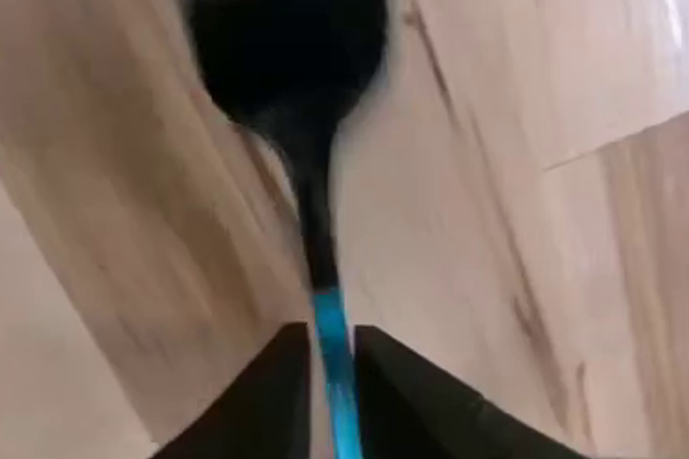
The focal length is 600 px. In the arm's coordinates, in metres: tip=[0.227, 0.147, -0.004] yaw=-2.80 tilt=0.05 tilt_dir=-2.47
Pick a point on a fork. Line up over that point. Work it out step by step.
Fork: pixel (319, 188)
Spot straight below the gripper: (333, 326)
Gap right in the picture ≈ -0.004 m
Gap up in the picture ≈ 0.029 m
Picture right, in the arm's axes = (cos(yaw), sin(yaw)) = (cos(-2.80), sin(-2.80)) = (-0.942, -0.335)
Picture up, in the arm's axes = (-sin(yaw), cos(yaw)) = (0.335, -0.942)
Move = gap right × picture right + gap up × picture up = -0.004 × (-0.942, -0.335) + 0.029 × (0.335, -0.942) = (0.013, -0.026) m
New position = tip + move = (0.227, 0.147) + (0.013, -0.026) = (0.240, 0.121) m
Distance to move = √(0.013² + (-0.026)²) = 0.029 m
Lined up before moving (within 0.02 m)? 0.029 ≥ 0.02, so no
